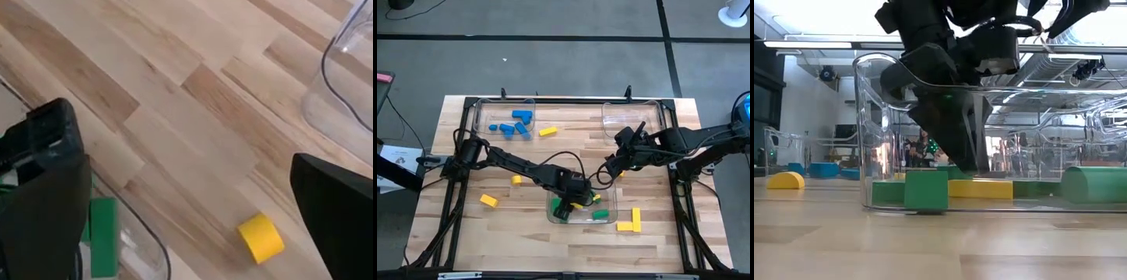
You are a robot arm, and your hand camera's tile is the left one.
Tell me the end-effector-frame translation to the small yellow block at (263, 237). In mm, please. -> Right by 80 mm / down by 166 mm / forward by 157 mm.
